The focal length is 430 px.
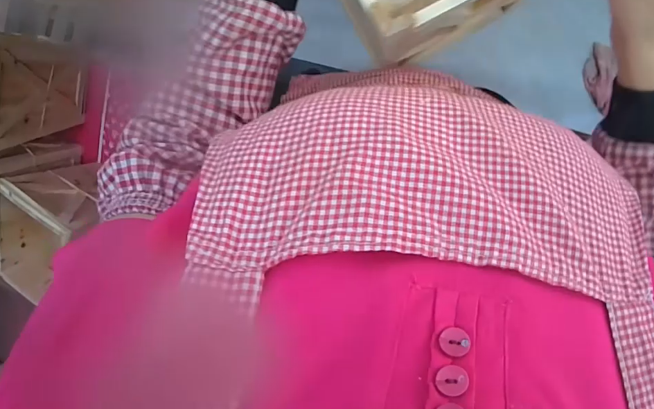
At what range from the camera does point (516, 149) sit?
0.201 metres

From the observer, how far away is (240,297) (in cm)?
16.6

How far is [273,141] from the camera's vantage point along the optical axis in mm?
210

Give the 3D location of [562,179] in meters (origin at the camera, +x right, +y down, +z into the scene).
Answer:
(0.122, -0.008, 0.199)

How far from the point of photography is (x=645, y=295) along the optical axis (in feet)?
0.560

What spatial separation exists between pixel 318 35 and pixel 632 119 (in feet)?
1.393

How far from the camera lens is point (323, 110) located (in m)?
0.216

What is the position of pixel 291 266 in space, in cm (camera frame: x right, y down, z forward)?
(-1.4, 2.5, 17.0)

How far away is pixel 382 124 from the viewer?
0.205m

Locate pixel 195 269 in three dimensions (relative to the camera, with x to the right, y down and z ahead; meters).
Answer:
(-0.055, 0.028, 0.172)

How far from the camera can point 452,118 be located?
0.215m

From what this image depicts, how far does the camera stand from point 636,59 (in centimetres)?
24.0

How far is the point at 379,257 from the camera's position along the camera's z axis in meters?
0.169
